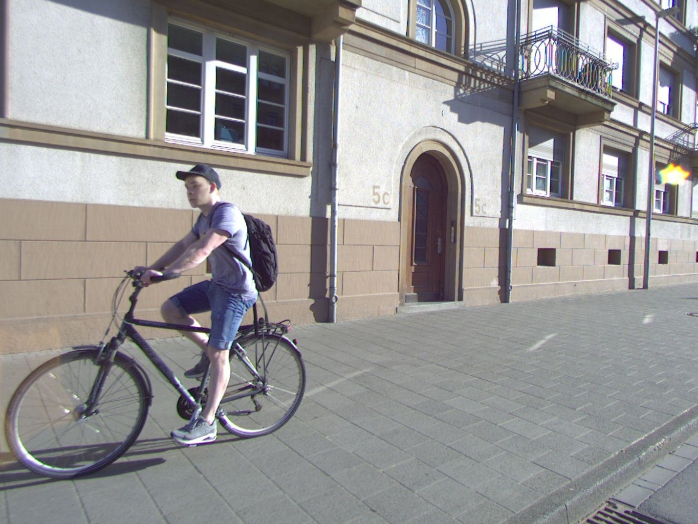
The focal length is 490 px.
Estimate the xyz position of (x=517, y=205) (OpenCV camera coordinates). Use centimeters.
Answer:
(380, -121, 1065)

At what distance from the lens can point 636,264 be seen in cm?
1428

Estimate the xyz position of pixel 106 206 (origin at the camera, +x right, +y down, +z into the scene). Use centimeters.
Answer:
(-281, -63, 585)

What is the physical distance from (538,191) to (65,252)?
985cm

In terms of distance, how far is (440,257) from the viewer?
9.68 meters

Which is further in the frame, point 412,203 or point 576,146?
point 576,146

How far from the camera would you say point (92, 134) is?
5680 millimetres

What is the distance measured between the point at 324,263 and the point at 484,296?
404cm

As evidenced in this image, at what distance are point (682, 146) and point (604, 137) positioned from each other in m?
5.48

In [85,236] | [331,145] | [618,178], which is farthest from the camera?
[618,178]

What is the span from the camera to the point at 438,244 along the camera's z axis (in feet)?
31.5

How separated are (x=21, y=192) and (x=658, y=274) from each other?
16.9m

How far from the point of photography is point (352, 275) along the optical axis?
7999mm

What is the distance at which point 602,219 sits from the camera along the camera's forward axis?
1295 cm

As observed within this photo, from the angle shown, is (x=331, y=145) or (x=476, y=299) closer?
(x=331, y=145)

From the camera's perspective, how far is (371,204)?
820cm

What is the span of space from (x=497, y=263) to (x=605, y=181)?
16.9ft

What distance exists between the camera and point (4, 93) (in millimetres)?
5259

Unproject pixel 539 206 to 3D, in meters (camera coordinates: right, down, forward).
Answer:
(4.52, -1.26, 11.14)

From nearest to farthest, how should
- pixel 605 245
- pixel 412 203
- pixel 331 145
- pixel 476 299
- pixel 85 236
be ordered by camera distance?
pixel 85 236 → pixel 331 145 → pixel 412 203 → pixel 476 299 → pixel 605 245

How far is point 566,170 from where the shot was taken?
12.0 metres

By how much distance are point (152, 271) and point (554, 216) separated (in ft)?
34.6

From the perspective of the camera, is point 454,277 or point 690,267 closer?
point 454,277
